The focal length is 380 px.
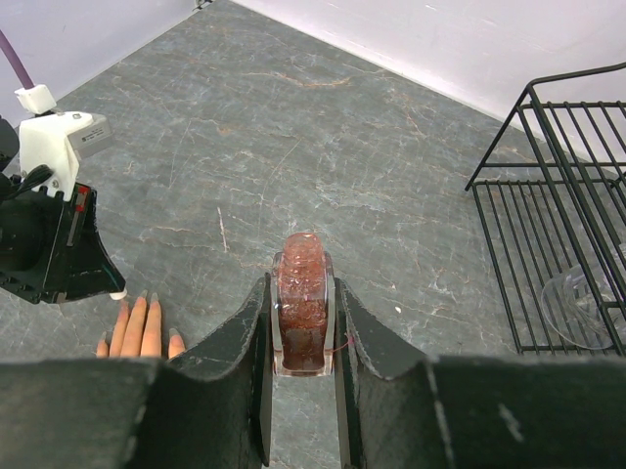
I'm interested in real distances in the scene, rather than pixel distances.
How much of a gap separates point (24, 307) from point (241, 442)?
18.72 inches

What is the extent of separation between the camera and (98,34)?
2.213 ft

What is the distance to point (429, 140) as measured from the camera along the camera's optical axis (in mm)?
553

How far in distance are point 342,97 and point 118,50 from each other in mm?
454

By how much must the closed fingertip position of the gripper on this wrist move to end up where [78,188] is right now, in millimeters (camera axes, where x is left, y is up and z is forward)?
(178, 57, 145)

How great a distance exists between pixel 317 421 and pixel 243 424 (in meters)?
0.333

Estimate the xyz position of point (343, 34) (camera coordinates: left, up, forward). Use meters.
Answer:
(-0.057, 0.351, 0.664)

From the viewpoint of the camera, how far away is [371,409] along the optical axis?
0.061m

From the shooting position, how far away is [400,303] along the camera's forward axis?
16.79 inches

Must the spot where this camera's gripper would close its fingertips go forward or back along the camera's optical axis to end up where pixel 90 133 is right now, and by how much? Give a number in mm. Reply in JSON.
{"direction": "forward", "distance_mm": 145}

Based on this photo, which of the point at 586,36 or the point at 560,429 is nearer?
the point at 560,429

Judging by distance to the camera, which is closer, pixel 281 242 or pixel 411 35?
pixel 281 242

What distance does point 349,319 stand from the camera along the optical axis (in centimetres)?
10.7

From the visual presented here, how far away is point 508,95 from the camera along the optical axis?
57.0 cm

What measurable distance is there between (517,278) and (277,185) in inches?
12.45

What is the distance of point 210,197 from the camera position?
0.500 metres

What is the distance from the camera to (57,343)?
40.4cm

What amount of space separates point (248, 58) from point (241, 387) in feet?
2.223

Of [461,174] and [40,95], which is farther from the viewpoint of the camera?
[461,174]

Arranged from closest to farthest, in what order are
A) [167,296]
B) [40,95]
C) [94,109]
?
[40,95] → [167,296] → [94,109]

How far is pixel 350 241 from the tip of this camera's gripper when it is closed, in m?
0.322

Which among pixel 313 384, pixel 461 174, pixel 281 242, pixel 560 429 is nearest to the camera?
pixel 560 429

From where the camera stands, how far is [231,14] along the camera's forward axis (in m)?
0.718

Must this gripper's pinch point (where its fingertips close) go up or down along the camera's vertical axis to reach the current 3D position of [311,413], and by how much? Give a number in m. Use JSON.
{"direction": "down", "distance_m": 0.153}

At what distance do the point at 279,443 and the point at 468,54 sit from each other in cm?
57.4

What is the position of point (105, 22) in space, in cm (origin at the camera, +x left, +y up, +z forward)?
(36.7, 37.8, 67.3)

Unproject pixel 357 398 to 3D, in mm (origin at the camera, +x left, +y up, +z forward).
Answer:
(-9, -32, 76)
